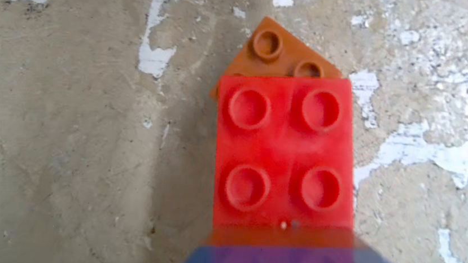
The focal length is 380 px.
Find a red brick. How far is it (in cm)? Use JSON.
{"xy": [284, 158], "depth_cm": 8.5}
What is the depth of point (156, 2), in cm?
17.4
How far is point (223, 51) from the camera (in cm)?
16.6
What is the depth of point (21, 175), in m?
0.17
